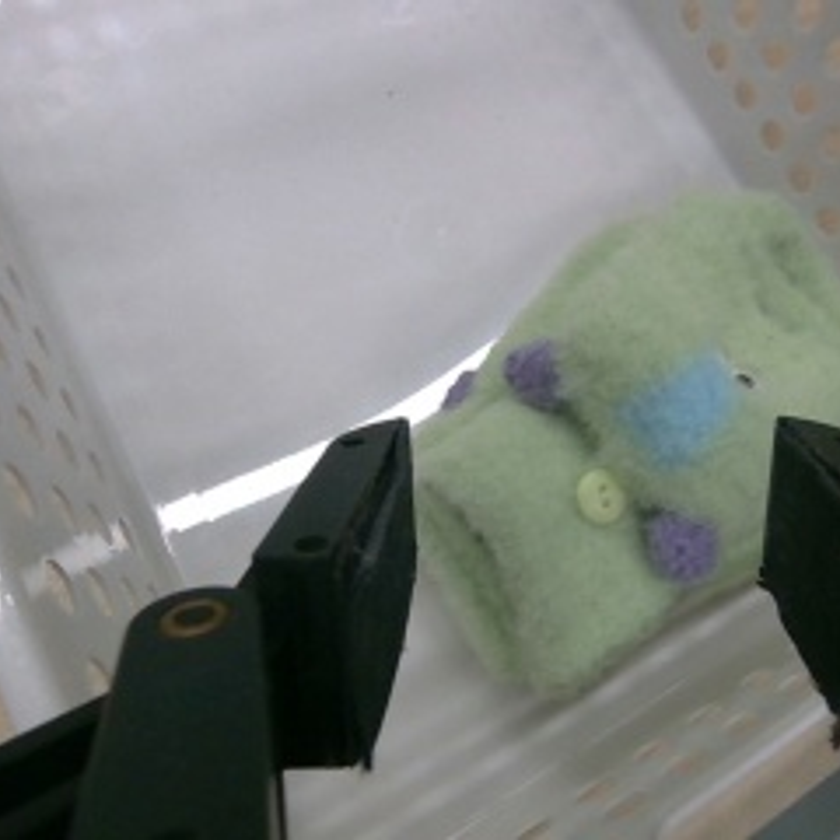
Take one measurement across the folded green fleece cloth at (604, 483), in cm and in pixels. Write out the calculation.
Actual size: about 12.0 cm
Opposite edges: (466, 638), (814, 249)
Size in the image = sqrt((814 - 466)^2 + (638 - 249)^2) = 522 px
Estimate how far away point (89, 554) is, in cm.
11.8
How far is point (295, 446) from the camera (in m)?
0.183
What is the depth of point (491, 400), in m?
0.162
